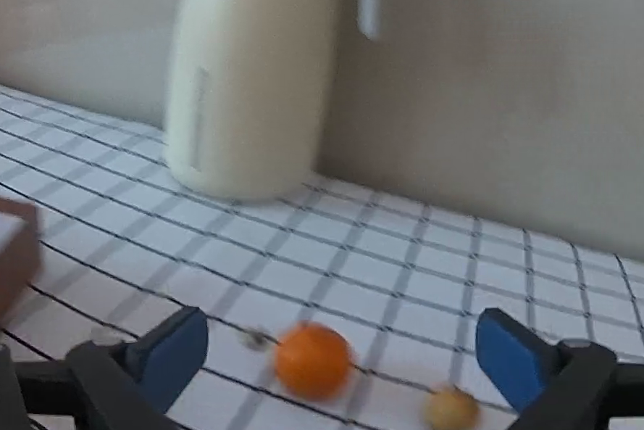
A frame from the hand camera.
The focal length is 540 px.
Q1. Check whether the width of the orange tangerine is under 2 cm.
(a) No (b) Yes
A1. a

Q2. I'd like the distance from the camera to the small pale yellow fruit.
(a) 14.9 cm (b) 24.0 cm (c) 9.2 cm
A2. b

